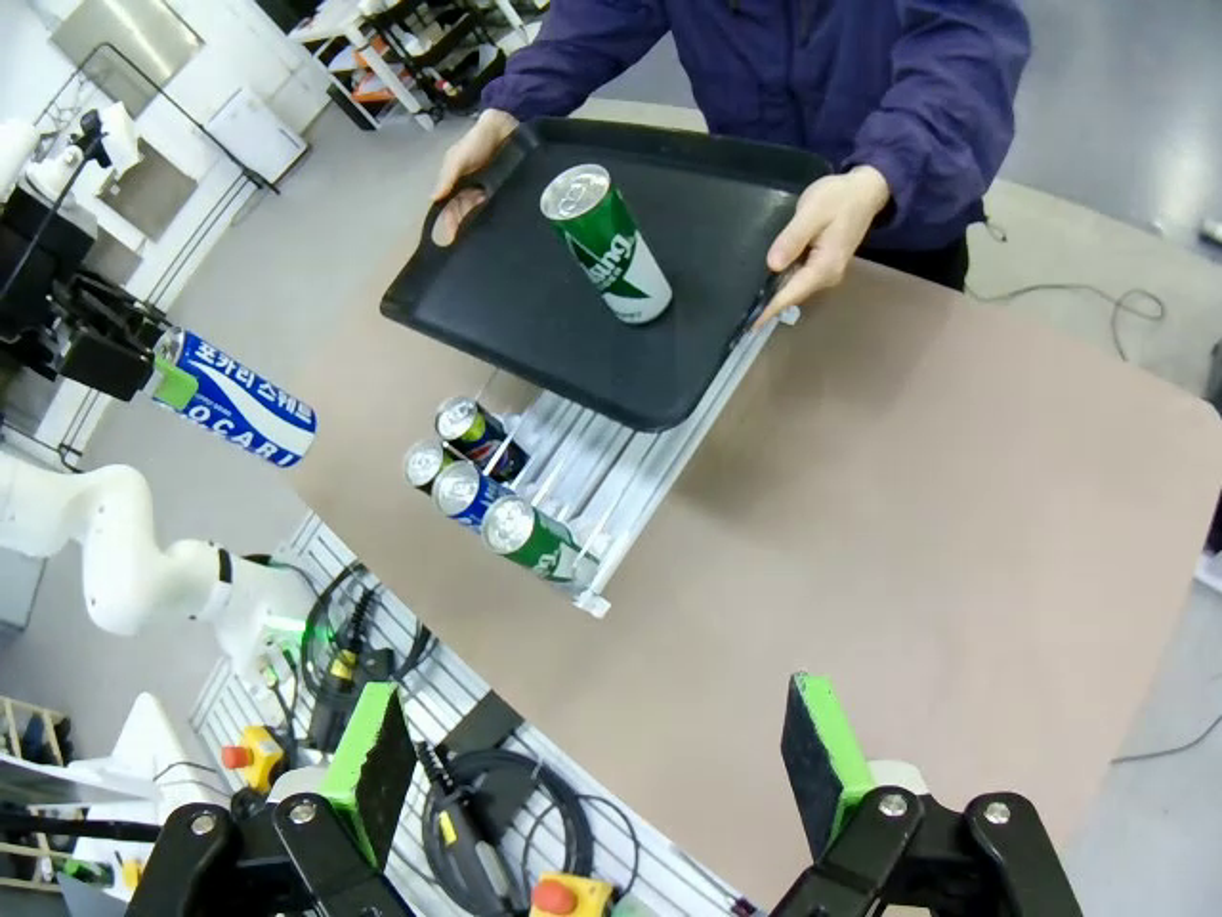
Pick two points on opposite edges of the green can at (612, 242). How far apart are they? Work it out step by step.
Physical size: about 5.0 cm
Edge pixels: (581, 264), (636, 226)
Apparent size = sqrt((636 - 581)^2 + (264 - 226)^2) = 67 px
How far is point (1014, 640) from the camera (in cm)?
49.8
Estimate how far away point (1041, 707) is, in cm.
46.7
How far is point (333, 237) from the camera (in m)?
2.97
